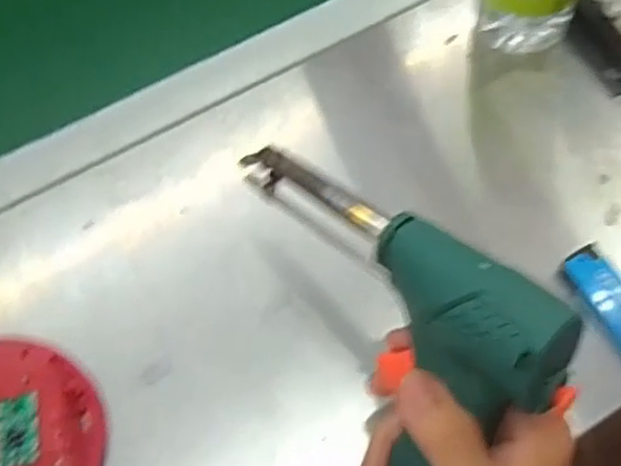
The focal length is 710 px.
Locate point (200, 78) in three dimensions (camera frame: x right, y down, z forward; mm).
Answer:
(-75, -107, 499)

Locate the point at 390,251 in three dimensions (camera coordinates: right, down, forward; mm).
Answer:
(34, 8, 295)

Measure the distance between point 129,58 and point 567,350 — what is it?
0.698 metres

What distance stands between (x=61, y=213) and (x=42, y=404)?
126 mm

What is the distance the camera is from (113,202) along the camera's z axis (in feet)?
1.431

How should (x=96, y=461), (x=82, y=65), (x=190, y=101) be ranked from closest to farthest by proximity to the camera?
1. (x=96, y=461)
2. (x=190, y=101)
3. (x=82, y=65)

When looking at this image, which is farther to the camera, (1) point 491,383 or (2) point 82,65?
(2) point 82,65

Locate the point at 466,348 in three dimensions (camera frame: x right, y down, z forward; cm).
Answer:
(6.0, 4.4, 26.8)

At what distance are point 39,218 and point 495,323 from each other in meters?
0.297

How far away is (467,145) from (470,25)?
89 mm

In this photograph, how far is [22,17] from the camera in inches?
29.98

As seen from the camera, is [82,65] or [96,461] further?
[82,65]

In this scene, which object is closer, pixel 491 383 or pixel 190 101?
pixel 491 383

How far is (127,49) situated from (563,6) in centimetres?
54.3

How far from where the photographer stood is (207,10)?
33.58 inches

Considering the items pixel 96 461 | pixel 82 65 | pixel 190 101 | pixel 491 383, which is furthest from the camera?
pixel 82 65

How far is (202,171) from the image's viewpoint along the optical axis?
1.513 feet

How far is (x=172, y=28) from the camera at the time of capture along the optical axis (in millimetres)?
852

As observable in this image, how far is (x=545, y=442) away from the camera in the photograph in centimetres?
27.8

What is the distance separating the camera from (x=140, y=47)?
2.774ft

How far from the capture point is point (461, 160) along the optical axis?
54.5cm

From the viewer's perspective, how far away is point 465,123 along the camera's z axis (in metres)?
0.533

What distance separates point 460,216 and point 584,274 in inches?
7.18
